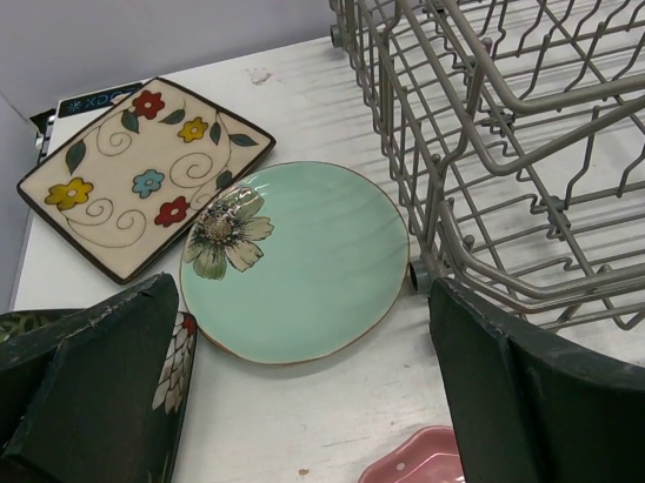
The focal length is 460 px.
<question>Are the camera and the spot at (485, 310) separated by more than 170 millimetres? Yes or no?</question>
<answer>no</answer>
<question>Is the separation between the spot at (393, 420) and the camera under 150 millimetres? Yes or no?</question>
<answer>no</answer>
<question>How far away does the spot at (421, 41) sit from the point where this was shot in millimetres?</question>
<answer>about 247 millimetres</answer>
<question>How far away from the viewer does the spot at (360, 221) sit in millimetres?</question>
<answer>about 417 millimetres</answer>
<question>Kindly provide the distance between the spot at (393, 420) and the spot at (42, 186). Answer in millimetres.</question>
<answer>about 431 millimetres</answer>
<question>Estimate depth: the spot at (586, 287). Answer in millimetres.</question>
<answer>about 217 millimetres</answer>
